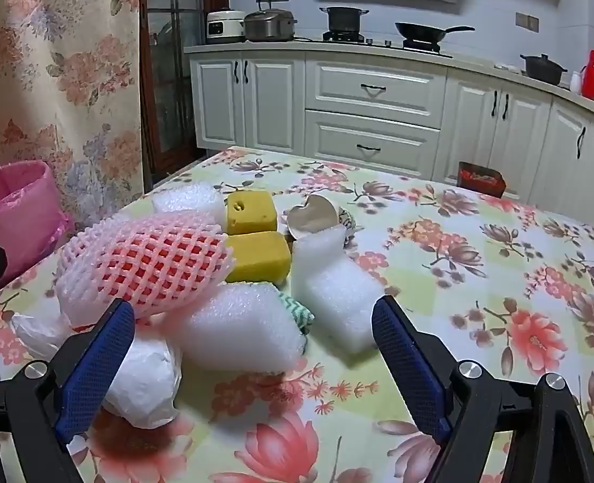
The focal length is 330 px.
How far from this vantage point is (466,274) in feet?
1.056

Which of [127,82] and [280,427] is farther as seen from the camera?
[127,82]

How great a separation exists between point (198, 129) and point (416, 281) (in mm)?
2004

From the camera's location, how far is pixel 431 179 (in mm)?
1638

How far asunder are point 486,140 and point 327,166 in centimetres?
131.3

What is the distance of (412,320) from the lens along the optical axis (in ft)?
0.888

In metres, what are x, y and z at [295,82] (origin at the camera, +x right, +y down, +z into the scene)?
(0.007, -0.847, 1.627)

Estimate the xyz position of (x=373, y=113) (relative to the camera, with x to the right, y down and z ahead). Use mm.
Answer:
(405, -640, 1574)

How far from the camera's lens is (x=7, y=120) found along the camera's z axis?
367mm

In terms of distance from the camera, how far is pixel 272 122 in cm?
180.3

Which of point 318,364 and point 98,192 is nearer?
point 318,364

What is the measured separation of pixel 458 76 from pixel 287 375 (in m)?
1.600

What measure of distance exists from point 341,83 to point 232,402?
1.646 meters

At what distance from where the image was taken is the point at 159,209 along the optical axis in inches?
12.73

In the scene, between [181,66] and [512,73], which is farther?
[181,66]

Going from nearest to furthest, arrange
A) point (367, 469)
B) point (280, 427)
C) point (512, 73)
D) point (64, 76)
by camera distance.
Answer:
point (367, 469), point (280, 427), point (64, 76), point (512, 73)

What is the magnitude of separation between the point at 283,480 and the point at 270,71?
1.825 metres

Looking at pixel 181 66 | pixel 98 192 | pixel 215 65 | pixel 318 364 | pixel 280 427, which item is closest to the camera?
pixel 280 427

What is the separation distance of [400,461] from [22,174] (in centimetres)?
60.5

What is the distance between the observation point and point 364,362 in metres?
0.237

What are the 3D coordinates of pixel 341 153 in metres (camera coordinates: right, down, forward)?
(0.251, -0.474, 1.754)

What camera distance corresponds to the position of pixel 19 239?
0.912 feet

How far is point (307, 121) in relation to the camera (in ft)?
5.668
